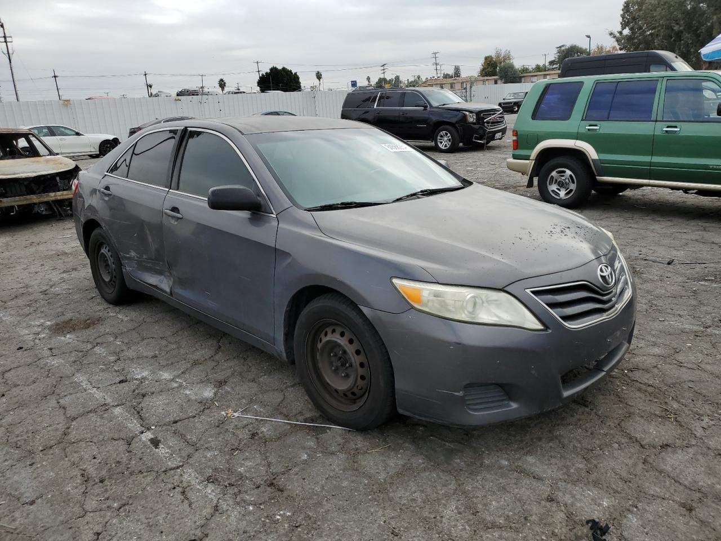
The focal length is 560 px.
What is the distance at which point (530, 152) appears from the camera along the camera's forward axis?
8.60 m

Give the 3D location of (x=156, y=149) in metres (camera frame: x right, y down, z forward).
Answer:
(-1.59, -0.95, 4.36)

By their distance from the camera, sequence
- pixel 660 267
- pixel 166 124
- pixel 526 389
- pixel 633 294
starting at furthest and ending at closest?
pixel 660 267
pixel 166 124
pixel 633 294
pixel 526 389

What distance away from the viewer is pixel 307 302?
3084mm

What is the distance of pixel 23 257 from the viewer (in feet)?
24.0

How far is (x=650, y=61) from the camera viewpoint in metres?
13.5

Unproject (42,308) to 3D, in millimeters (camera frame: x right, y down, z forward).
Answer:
(-2955, 353, 5191)

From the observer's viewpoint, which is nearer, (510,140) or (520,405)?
(520,405)

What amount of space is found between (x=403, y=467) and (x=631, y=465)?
1059 millimetres

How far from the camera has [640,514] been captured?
2289 millimetres

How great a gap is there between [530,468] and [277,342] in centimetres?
150

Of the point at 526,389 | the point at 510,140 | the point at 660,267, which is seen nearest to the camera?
the point at 526,389

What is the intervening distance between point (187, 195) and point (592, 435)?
2.91 meters

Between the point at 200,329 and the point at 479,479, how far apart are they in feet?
8.84

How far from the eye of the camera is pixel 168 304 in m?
5.09

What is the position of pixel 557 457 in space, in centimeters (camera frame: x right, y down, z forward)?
(95, 90, 268)

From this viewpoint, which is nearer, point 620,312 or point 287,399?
point 620,312

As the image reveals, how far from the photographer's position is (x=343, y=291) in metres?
2.72

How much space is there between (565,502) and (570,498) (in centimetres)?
4

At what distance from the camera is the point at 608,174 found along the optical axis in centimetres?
794

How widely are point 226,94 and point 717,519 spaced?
3441 centimetres

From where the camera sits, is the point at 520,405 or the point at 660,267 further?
the point at 660,267

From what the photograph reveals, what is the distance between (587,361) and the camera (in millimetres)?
2625
